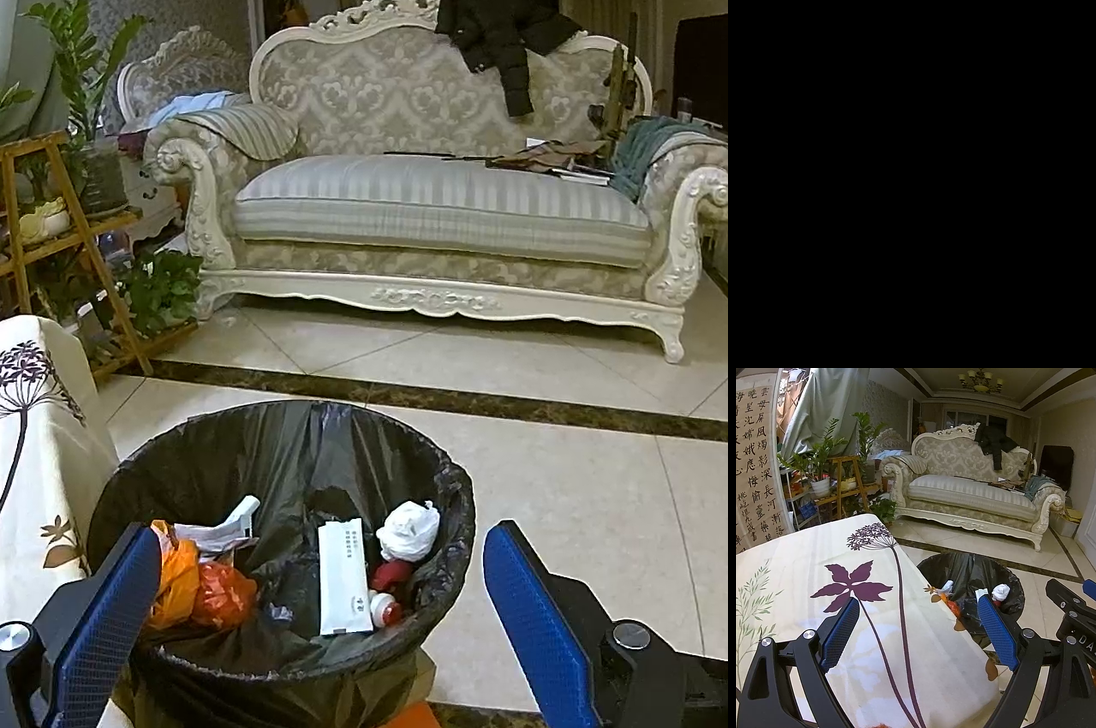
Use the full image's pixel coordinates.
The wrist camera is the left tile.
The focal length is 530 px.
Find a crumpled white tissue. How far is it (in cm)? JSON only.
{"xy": [407, 527], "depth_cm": 37.4}
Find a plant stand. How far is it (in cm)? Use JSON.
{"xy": [11, 217], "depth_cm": 107.9}
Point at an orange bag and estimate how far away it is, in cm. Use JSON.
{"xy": [209, 589], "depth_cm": 35.0}
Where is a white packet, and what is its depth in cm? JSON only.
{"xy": [343, 574], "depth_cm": 37.2}
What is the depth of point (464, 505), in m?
0.35
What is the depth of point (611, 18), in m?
3.51
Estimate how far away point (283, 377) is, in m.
1.51
